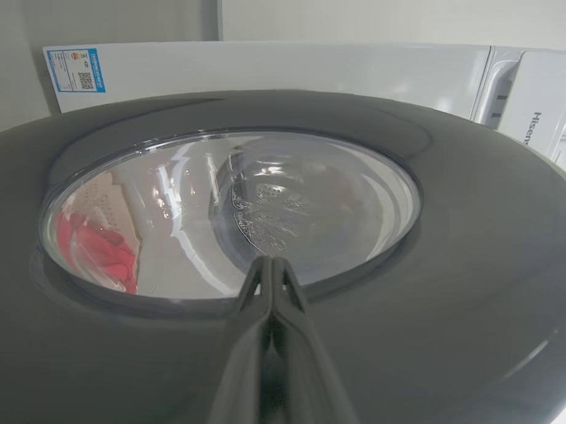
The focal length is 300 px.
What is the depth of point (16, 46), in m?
0.468
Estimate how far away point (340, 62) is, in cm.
36.2
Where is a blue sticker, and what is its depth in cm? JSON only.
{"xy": [74, 65], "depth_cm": 45.2}
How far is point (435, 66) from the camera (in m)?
0.327
